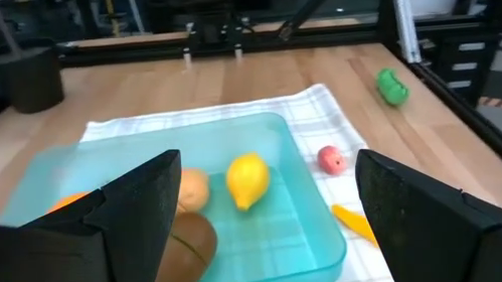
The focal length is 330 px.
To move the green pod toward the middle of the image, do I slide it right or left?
left
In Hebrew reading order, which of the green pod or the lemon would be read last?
the lemon
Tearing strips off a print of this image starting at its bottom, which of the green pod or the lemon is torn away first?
the lemon
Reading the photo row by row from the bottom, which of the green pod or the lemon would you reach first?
the lemon
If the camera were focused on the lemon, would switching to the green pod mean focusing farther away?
yes
